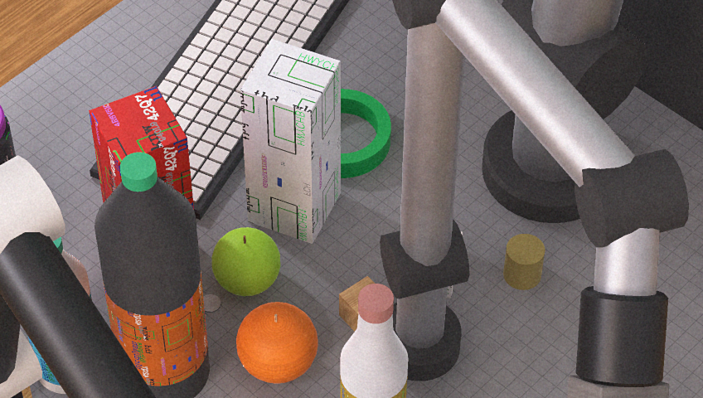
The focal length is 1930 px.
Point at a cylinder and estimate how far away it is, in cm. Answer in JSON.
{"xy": [524, 261], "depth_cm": 188.7}
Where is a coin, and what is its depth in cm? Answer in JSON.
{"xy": [211, 303], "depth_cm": 190.3}
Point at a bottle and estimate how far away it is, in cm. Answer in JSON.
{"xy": [374, 350], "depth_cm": 166.1}
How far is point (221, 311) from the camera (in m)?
1.900
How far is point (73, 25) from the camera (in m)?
3.316
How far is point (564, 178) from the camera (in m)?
1.958
